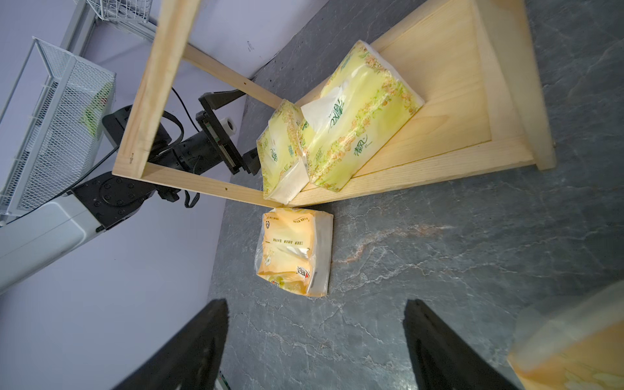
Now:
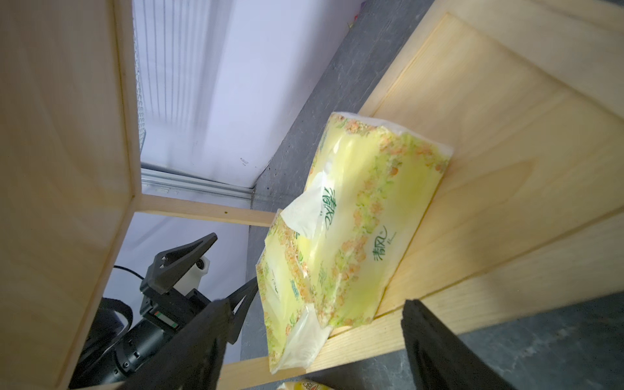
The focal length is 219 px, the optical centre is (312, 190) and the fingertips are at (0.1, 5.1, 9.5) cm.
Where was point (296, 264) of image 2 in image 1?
[296, 135]
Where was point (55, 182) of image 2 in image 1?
out of view
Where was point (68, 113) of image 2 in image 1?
out of view
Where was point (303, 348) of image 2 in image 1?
[288, 186]
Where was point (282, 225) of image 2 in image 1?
[287, 111]
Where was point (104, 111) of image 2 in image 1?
out of view
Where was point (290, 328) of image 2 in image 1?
[283, 172]
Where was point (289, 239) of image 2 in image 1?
[292, 119]
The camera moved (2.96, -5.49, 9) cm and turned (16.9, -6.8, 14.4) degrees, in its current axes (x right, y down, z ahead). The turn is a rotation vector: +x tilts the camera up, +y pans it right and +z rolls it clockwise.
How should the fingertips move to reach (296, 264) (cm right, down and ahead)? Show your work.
Match in image 1: (296, 135)
Lens distortion: small, but non-square pixels can throw off triangulation
Depth by eye ≈ 18.8 cm
Right of the camera ≈ -1.4 cm
Down from the camera ≈ 5.9 cm
From the fingertips = (right, down, depth) - fingertips = (-1.4, 5.9, 18.8) - (0.1, 5.1, 9.5) = (-1.5, 0.8, 9.3) cm
If I closed now, would that point be between the fingertips? no
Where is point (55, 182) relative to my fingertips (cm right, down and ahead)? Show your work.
Match in image 1: out of view, so can't triangulate
Depth by eye ≈ 11.9 cm
Right of the camera = (x - centre x) * depth / focal length = (55 - 312) * 11.9 / 219 = -14.0 cm
Down from the camera = (y - centre y) * depth / focal length = (182 - 190) * 11.9 / 219 = -0.4 cm
From the fingertips = (right, down, depth) - fingertips = (-14.0, -0.4, 11.9) - (0.1, 5.1, 9.5) = (-14.1, -5.5, 2.4) cm
If I closed now, would that point be between the fingertips? no
